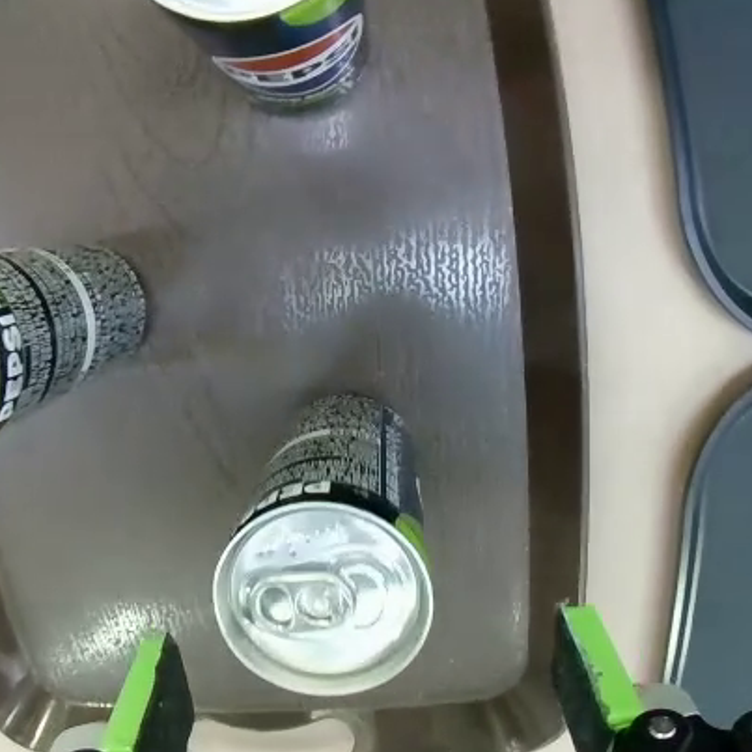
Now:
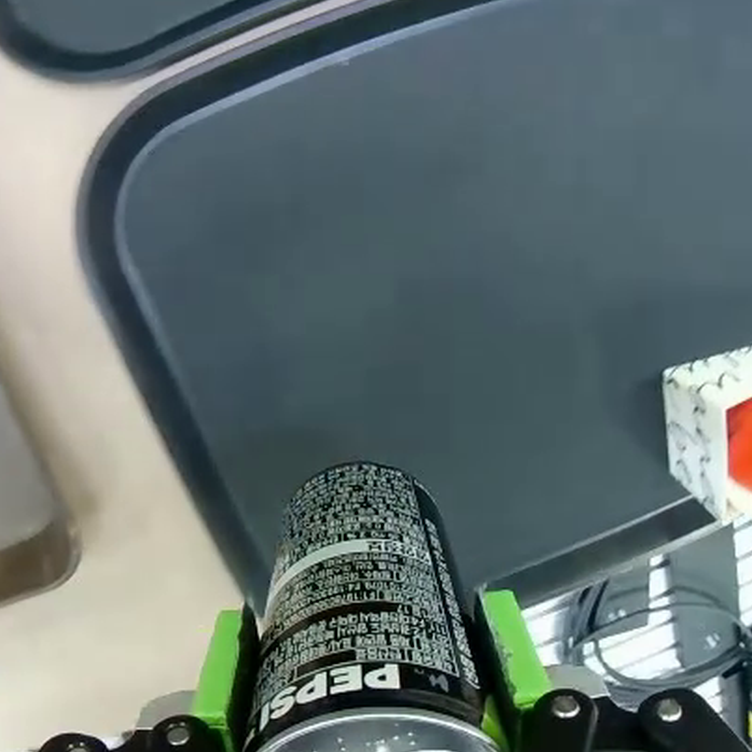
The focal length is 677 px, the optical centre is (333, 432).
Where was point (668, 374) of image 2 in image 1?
out of view
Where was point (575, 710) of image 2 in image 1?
on the gripper
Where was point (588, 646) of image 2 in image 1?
out of view
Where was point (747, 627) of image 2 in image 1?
out of view
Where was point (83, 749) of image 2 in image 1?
on the gripper
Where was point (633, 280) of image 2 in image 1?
out of view
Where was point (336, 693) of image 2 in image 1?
on the gripper
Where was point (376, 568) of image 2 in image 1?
moved
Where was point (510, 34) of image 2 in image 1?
out of view
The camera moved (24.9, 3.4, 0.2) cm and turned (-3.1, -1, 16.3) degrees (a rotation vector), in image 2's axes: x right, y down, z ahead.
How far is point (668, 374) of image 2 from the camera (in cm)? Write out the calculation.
Match in image 1: out of view, so can't triangulate
Depth: about 27.3 cm
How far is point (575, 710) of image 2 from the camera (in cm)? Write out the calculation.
Match in image 1: it moves with the camera, so can't triangulate
Depth: about 9.8 cm
